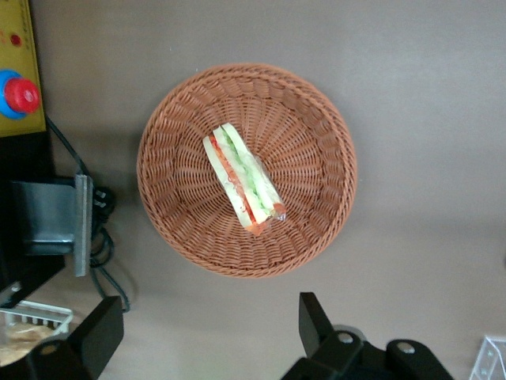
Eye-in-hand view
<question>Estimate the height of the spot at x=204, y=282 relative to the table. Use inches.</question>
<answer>0.0 inches</answer>
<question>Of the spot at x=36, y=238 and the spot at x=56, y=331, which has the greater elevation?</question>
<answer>The spot at x=36, y=238</answer>
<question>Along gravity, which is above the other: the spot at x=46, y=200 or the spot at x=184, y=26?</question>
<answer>The spot at x=46, y=200</answer>
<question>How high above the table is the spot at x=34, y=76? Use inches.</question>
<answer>0.8 inches</answer>
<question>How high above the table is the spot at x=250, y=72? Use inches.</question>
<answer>2.1 inches</answer>
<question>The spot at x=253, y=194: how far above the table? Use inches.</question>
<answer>4.2 inches</answer>
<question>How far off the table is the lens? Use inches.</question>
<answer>17.7 inches</answer>
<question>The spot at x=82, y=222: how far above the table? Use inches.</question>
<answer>2.9 inches</answer>
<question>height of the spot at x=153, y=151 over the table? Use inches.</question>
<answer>1.6 inches</answer>
